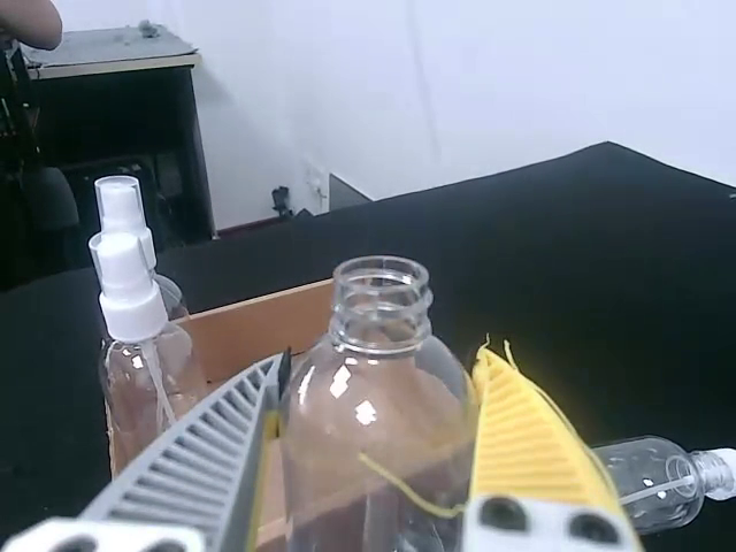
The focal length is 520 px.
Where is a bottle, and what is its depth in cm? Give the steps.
Position in the image: (380, 419)
Opposite edges: (282, 404), (470, 404)
Span in pixels = 470 - 282 = 188 px
Physical span ~ 4.0 cm
Depth = focal length * physical span / span in pixels = 520 * 4.0 / 188 = 11.1 cm
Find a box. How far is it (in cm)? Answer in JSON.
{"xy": [234, 336], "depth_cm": 33.8}
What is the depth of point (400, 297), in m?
0.104
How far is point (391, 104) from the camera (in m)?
1.147
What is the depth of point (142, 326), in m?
0.205
